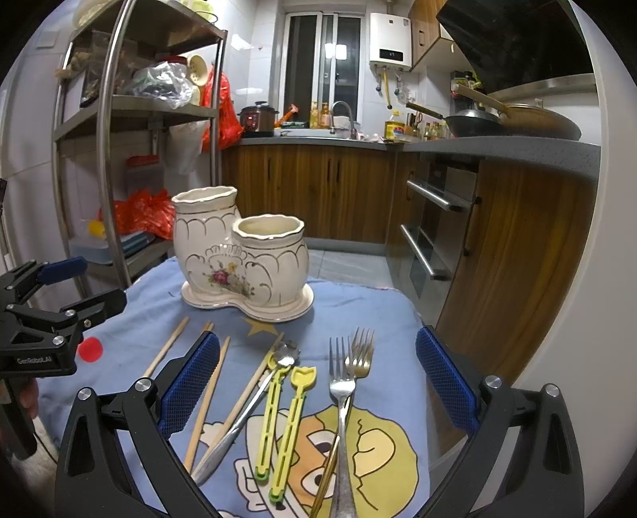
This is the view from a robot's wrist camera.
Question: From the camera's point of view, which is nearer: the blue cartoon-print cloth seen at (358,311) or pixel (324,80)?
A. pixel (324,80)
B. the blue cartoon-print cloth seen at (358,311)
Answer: B

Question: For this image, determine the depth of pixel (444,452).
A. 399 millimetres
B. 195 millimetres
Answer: A

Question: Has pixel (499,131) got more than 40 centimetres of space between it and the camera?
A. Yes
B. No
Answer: A

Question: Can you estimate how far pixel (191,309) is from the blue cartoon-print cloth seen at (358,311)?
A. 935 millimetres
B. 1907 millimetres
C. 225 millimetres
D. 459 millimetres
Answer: C

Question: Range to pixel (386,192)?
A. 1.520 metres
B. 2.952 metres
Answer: A

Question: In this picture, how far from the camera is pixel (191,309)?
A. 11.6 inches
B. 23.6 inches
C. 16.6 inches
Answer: A

